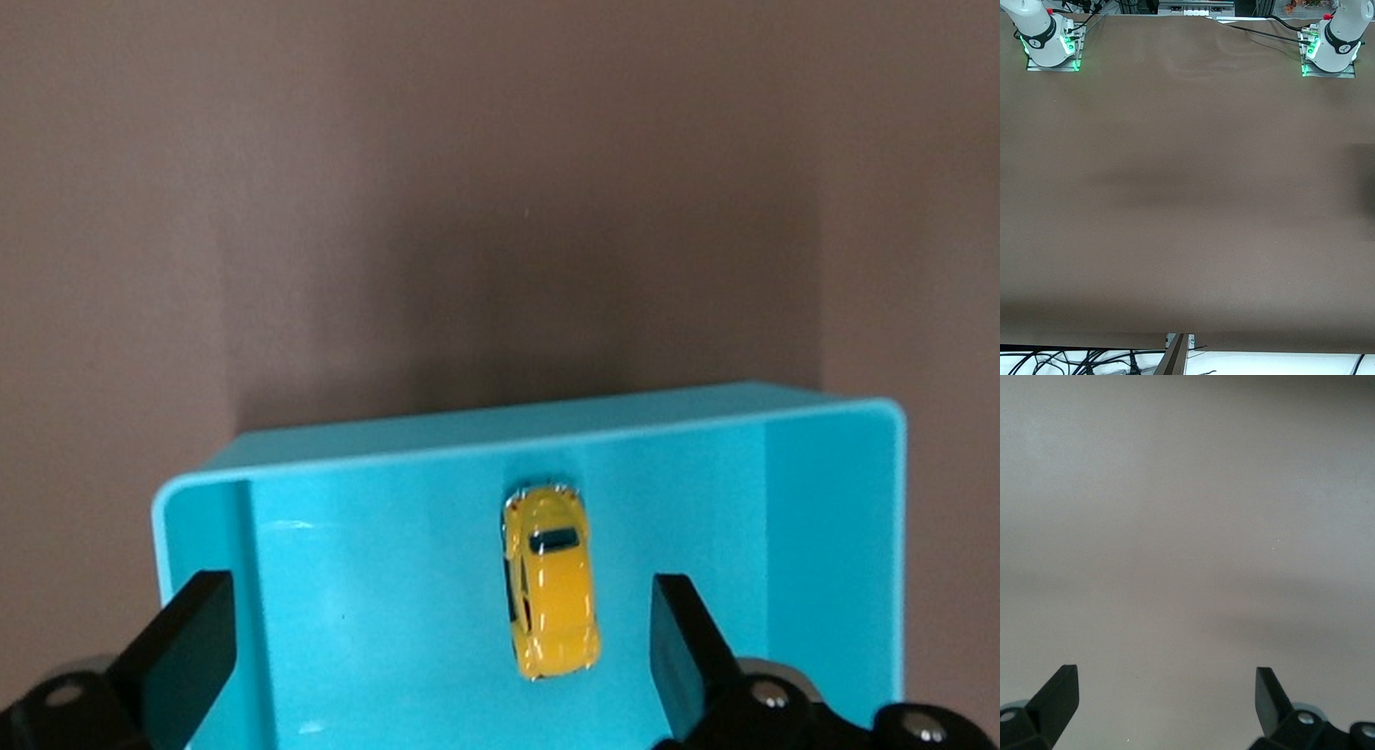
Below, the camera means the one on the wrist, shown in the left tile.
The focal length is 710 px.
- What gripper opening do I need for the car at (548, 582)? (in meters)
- 0.046 meters
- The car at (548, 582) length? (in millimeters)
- 100 millimeters
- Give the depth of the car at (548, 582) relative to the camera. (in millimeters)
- 358 millimeters
